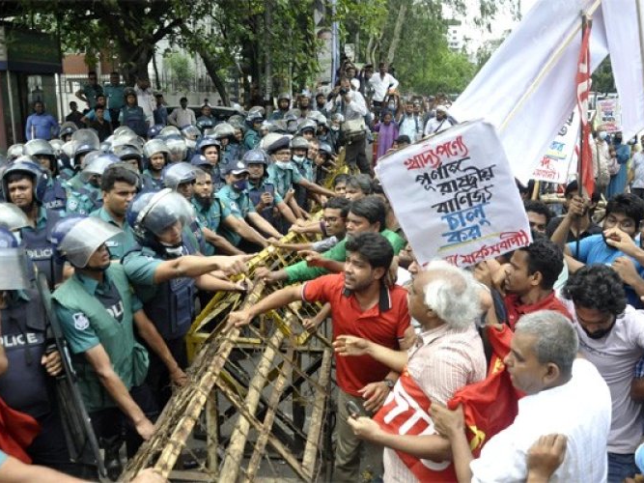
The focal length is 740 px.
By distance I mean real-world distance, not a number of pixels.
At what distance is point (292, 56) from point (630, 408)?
13906 mm

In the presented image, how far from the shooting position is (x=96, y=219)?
392cm

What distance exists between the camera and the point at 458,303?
3116 mm

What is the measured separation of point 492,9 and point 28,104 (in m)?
27.1

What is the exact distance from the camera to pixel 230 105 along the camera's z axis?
21576 millimetres

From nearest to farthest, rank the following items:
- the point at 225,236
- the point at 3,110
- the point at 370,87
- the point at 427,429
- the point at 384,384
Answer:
the point at 427,429, the point at 384,384, the point at 225,236, the point at 3,110, the point at 370,87

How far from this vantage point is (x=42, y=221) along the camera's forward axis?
563cm

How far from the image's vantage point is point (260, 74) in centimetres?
1897

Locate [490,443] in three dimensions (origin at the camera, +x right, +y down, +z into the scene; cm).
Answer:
(59, 71, 261)

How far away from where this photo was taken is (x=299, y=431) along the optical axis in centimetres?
488

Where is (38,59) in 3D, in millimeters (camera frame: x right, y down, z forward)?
(-6118, -3923, 15988)

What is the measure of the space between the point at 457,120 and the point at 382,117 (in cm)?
1302

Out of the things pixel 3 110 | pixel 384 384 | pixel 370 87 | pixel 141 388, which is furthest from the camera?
pixel 370 87

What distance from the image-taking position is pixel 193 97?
30.6 m

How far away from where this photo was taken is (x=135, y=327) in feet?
14.4

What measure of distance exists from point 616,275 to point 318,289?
157cm

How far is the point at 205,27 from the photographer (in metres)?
16.2

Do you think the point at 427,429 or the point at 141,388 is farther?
the point at 141,388

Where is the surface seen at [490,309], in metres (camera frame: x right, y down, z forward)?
(0.81, 0.33, 3.56)

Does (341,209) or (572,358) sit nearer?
(572,358)

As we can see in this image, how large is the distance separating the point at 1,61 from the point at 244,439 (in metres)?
13.6

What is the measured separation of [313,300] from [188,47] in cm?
1211

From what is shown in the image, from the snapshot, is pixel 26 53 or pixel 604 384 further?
pixel 26 53
